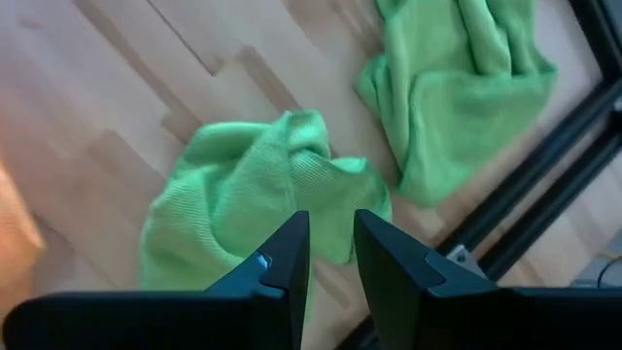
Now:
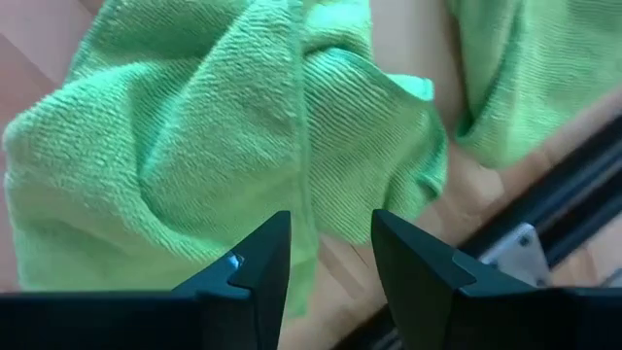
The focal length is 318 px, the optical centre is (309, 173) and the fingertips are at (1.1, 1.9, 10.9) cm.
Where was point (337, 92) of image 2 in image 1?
[307, 173]
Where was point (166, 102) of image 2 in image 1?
[222, 184]
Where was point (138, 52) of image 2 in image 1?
[207, 160]
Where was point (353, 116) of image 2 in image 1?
[317, 184]
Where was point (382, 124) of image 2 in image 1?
[337, 187]
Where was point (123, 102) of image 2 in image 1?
[202, 186]
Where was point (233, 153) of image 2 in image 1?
[255, 207]
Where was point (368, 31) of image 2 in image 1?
[324, 138]
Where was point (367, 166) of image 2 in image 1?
[337, 212]
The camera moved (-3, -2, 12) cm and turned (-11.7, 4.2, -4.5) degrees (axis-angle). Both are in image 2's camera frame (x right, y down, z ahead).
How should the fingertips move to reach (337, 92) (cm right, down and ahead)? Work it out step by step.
Same point in image 1: (307, 173)
Lens distortion: small
With the camera's turn undone = (307, 173) rotated by (11.7, -4.2, 4.5) degrees = (286, 106)
Shift in x = 286 − 337 = -51 px
Pixels from centre = 286 − 309 = -23 px
Depth = (focal length × move right − pixels from centre × move ahead) / shift = (318 × (-3) − (-23) × 12) / (-51) = (-954 − (-276)) / (-51) = -678 / (-51) = 13.3 cm
Right of the camera = (x − centre x) × depth / focal length = (337 − 309) × 13.3 / 318 = 1.2 cm
Down from the camera = (y − centre y) × depth / focal length = (92 − 173) × 13.3 / 318 = -3.4 cm
From the fingertips = (right, down, depth) − fingertips = (1.2, -3.4, 13.3) − (1.1, 1.9, 10.9) = (0.1, -5.3, 2.4) cm
Between the fingers? no
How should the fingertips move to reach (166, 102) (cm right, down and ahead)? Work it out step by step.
Same point in image 1: (222, 184)
Lens distortion: small
With the camera's turn undone = (222, 184) rotated by (11.7, -4.2, 4.5) degrees = (197, 110)
Shift in x = 197 − 166 = 31 px
Pixels from centre = 197 − 309 = -112 px
Depth = (focal length × move right − pixels from centre × move ahead) / shift = (318 × (-3) − (-112) × 12) / 31 = (-954 − (-1344)) / 31 = 390 / 31 = 12.6 cm
Right of the camera = (x − centre x) × depth / focal length = (166 − 309) × 12.6 / 318 = -5.7 cm
Down from the camera = (y − centre y) × depth / focal length = (102 − 173) × 12.6 / 318 = -2.8 cm
From the fingertips = (right, down, depth) − fingertips = (-5.7, -2.8, 12.6) − (1.1, 1.9, 10.9) = (-6.8, -4.7, 1.7) cm
Between the fingers? no
